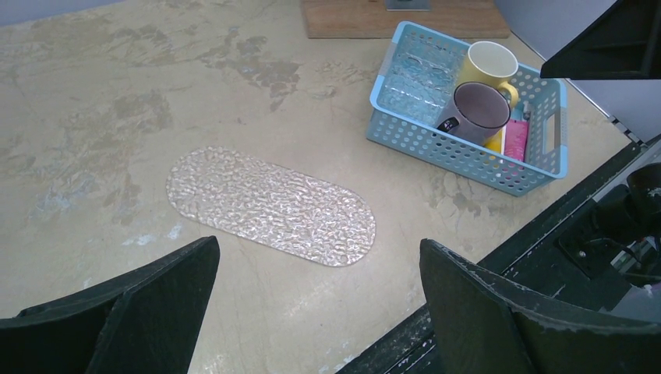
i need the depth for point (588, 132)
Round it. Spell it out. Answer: Sixty-three centimetres
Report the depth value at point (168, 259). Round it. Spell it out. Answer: Eleven centimetres
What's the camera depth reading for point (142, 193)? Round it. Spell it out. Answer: Forty-four centimetres
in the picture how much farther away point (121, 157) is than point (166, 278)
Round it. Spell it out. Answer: Thirty-six centimetres
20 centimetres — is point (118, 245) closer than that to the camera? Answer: No
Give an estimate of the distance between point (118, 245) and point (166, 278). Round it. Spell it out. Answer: Thirty-eight centimetres
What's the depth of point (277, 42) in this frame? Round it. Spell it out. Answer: Sixty-one centimetres
